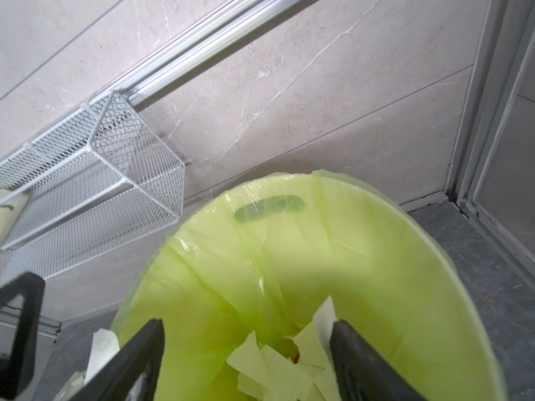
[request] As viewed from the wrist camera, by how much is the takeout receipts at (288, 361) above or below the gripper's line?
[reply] 0.228 m down
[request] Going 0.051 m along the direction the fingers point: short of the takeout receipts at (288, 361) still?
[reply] yes
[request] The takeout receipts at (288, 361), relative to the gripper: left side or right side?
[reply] right
